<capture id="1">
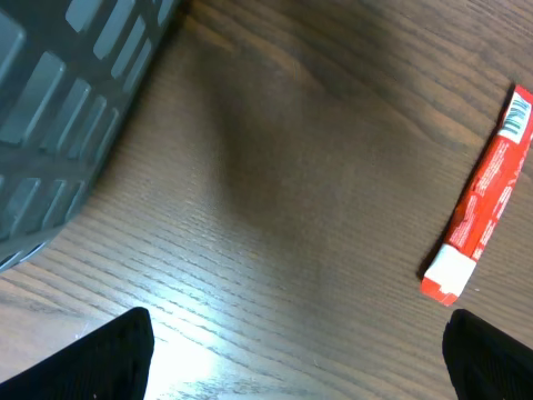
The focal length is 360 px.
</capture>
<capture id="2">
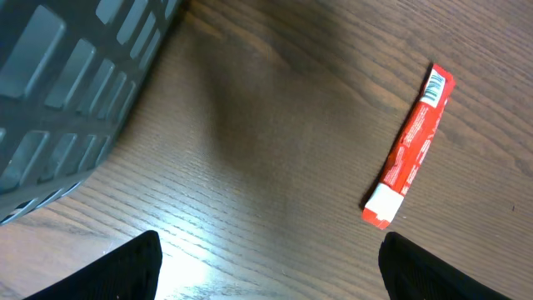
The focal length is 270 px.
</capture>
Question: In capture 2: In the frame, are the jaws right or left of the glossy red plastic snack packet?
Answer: Left.

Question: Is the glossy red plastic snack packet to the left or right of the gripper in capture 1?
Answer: Right.

